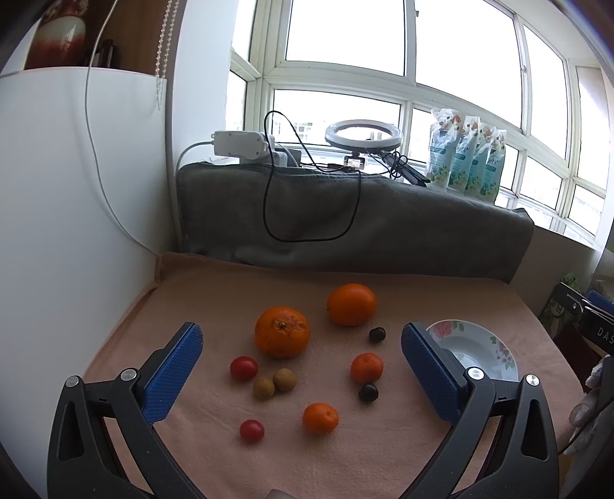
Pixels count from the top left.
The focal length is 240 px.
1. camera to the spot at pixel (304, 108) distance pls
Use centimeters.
100.7 centimeters.
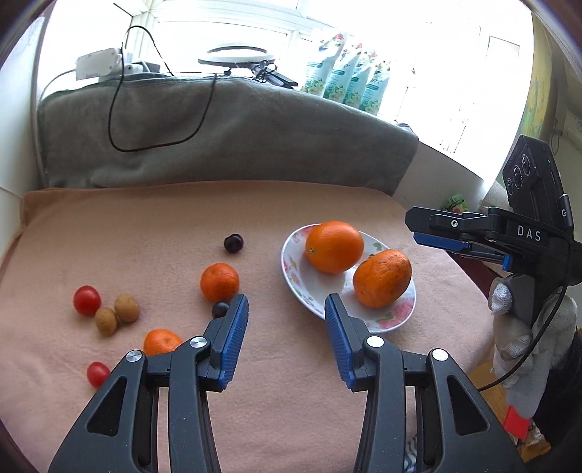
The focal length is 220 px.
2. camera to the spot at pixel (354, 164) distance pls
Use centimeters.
46.3 centimeters.
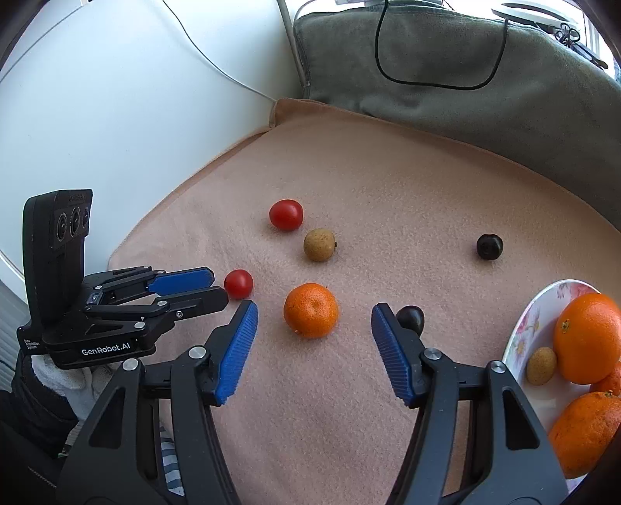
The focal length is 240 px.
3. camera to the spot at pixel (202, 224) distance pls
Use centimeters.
27.3 centimeters.
